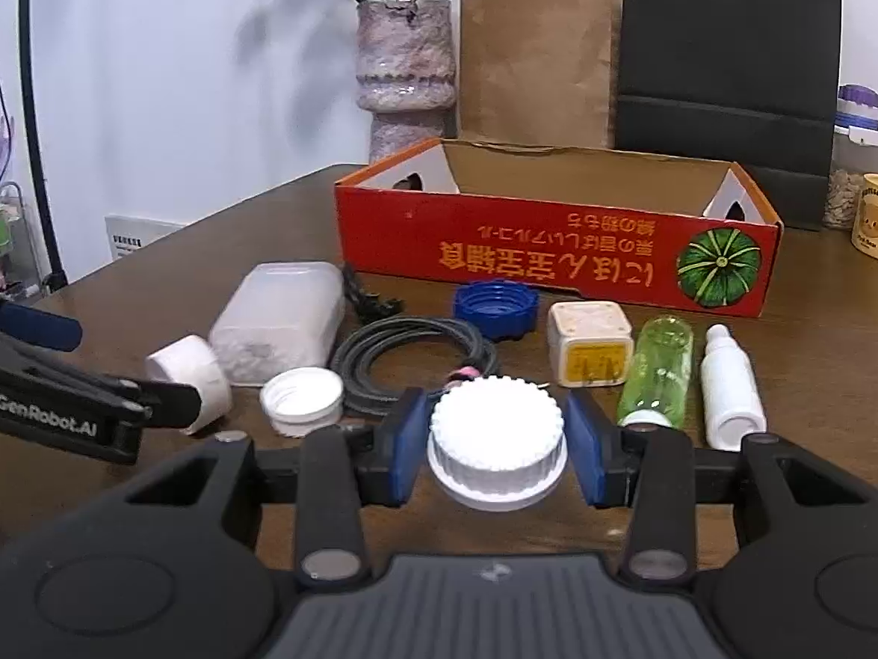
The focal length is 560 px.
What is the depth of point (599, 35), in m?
0.63
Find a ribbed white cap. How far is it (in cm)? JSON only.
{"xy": [498, 447], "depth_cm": 12.4}
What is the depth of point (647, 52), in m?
0.57
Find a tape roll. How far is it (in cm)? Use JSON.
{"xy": [187, 363], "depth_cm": 23.2}
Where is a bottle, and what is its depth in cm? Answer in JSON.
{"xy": [660, 369], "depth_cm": 25.9}
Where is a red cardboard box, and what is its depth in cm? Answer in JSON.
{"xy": [631, 227], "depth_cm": 36.7}
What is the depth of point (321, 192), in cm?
67.5
